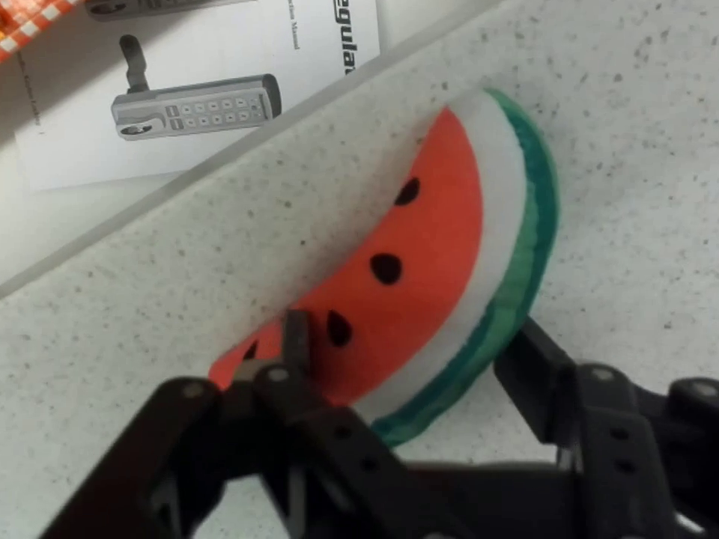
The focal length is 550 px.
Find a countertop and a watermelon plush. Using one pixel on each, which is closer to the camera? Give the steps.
Countertop: at (118, 315), depth ≈ 19.1 cm
Watermelon plush: at (429, 269), depth ≈ 13.9 cm
Comparison: 13.9 < 19.1
Answer: watermelon plush
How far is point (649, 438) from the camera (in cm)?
9.4
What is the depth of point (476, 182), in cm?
13.7
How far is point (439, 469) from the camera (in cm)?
9.6
